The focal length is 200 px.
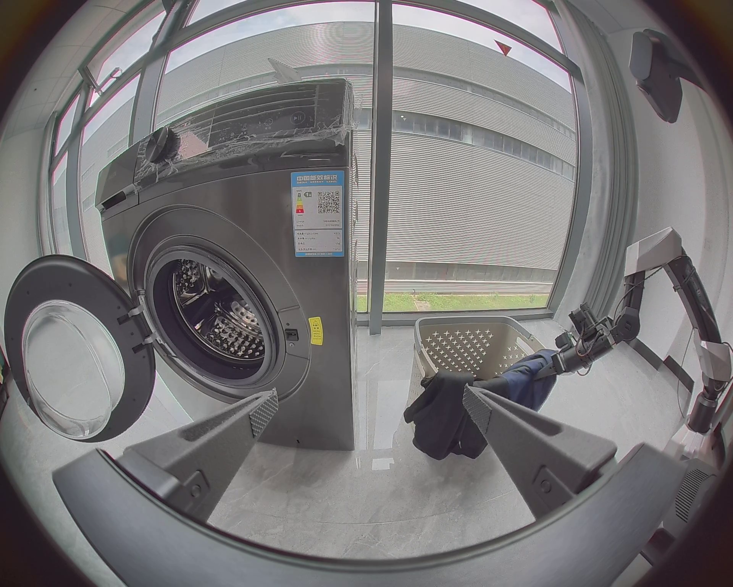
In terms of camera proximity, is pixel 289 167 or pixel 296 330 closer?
pixel 289 167

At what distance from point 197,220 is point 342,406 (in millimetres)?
444

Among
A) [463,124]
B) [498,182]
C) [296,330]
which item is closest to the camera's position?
[296,330]

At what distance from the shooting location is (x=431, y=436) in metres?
0.378

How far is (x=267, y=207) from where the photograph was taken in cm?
23.0

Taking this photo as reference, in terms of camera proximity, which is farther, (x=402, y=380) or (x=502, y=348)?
(x=402, y=380)

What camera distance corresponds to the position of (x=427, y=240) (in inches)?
41.49

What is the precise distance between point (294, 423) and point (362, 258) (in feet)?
2.571

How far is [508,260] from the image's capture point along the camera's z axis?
3.691ft

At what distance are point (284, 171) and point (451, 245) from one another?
105.1cm

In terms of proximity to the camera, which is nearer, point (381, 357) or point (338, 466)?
point (338, 466)

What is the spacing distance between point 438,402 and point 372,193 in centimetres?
80.9

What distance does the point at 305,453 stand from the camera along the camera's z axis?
502mm

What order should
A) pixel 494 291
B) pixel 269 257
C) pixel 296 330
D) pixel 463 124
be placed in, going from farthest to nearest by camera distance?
pixel 494 291 > pixel 463 124 > pixel 296 330 > pixel 269 257

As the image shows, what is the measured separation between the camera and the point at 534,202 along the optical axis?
37.82 inches

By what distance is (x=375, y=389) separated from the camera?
0.760m

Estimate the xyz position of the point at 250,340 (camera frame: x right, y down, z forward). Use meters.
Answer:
(-0.331, 0.136, 0.510)

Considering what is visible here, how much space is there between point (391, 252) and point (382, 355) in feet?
1.804

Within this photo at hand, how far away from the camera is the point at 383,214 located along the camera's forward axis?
0.841 meters

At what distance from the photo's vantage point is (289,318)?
0.310m

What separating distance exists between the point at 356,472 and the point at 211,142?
2.620 feet

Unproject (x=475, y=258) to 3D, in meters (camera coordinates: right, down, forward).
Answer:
(0.672, -0.208, 1.111)

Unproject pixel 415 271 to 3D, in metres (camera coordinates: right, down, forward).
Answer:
(0.290, -0.124, 1.132)
